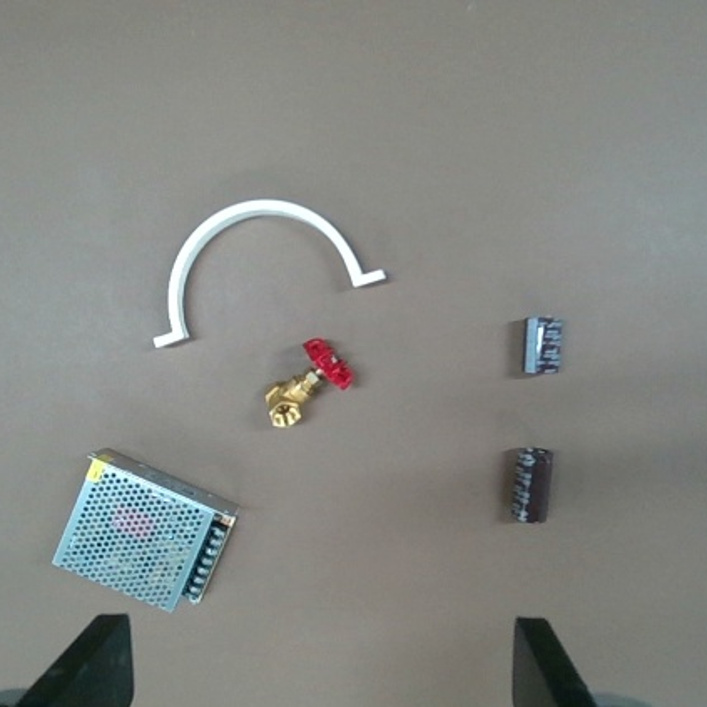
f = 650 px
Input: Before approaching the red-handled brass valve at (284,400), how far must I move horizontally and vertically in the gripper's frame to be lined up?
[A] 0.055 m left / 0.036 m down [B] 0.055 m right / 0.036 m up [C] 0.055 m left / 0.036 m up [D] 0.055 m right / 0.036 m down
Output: C
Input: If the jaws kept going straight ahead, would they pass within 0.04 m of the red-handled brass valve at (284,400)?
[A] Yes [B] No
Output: B
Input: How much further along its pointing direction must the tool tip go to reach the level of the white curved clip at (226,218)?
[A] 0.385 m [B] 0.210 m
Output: A
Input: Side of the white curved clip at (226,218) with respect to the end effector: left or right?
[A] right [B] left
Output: B
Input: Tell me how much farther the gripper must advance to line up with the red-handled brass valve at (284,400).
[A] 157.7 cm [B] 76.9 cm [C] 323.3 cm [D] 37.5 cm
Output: D
